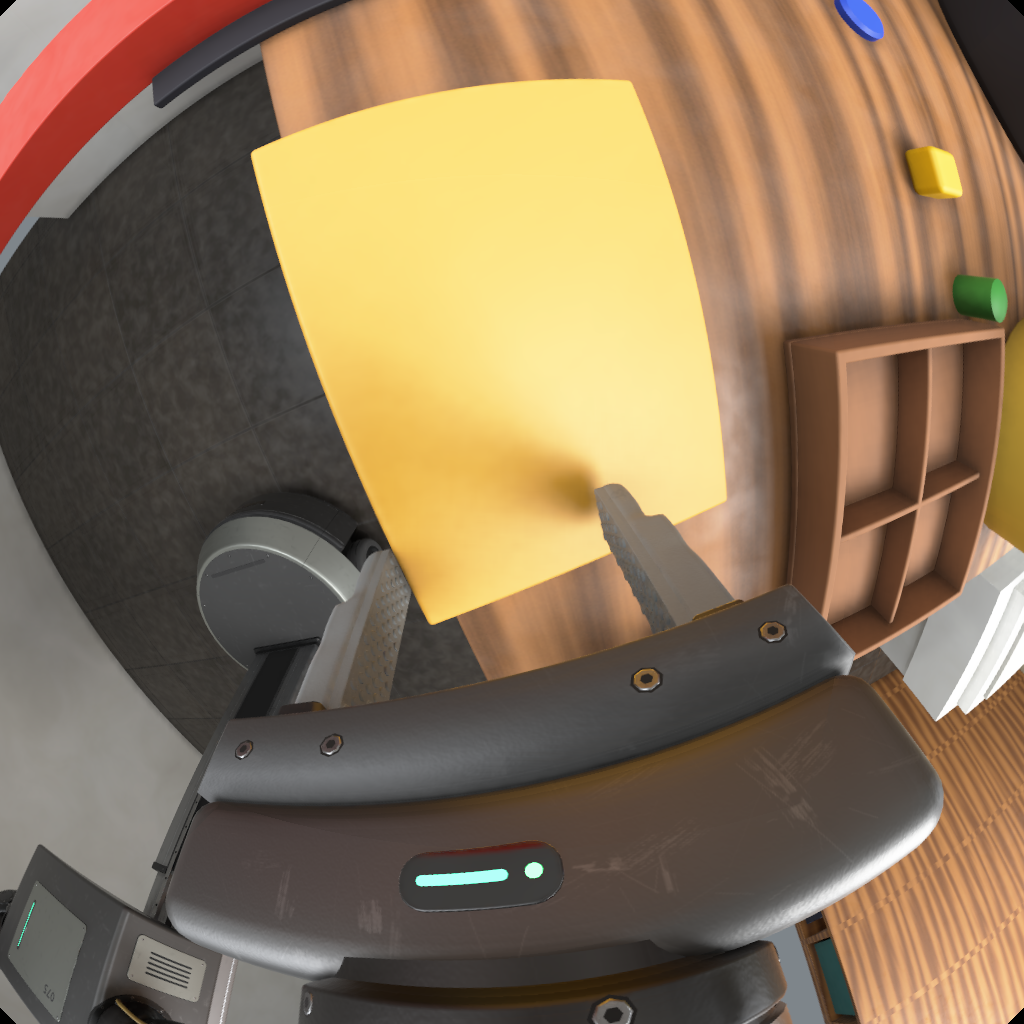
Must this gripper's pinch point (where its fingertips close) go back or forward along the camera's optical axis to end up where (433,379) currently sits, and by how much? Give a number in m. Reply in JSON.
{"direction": "back", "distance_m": 0.023}

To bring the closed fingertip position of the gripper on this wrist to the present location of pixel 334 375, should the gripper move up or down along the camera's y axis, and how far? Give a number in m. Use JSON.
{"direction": "up", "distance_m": 0.053}

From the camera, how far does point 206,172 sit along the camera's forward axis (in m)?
0.656

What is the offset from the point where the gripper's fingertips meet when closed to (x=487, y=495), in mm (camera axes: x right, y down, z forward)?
(-3, -17, -4)

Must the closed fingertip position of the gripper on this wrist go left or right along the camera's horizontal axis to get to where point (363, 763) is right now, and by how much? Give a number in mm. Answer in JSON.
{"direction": "left", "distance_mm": 17}

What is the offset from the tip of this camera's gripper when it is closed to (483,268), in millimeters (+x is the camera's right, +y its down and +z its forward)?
(-4, -87, -33)

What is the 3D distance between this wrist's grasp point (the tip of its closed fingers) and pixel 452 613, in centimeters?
3.5

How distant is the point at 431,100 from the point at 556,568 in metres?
0.178

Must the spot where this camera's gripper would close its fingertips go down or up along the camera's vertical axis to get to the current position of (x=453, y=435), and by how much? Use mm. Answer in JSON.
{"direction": "up", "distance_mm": 36}

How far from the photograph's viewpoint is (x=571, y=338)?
13.5cm

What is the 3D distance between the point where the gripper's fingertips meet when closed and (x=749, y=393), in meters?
0.187

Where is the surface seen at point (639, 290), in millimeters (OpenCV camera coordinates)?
(45, -78, 134)

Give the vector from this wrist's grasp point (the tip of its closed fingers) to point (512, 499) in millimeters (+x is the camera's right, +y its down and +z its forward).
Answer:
(5, -15, -2)

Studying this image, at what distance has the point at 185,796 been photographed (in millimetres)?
545

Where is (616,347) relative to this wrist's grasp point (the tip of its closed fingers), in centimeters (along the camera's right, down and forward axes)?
(4.2, -6.8, -1.3)

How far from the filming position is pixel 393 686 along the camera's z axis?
1372 mm

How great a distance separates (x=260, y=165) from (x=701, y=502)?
210mm

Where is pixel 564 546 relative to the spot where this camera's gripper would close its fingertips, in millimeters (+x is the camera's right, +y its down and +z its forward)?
(25, 2, 11)

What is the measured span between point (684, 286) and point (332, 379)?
12.8cm

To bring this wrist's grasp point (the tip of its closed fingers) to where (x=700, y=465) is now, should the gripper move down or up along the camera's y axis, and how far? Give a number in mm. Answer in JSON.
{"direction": "up", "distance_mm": 30}
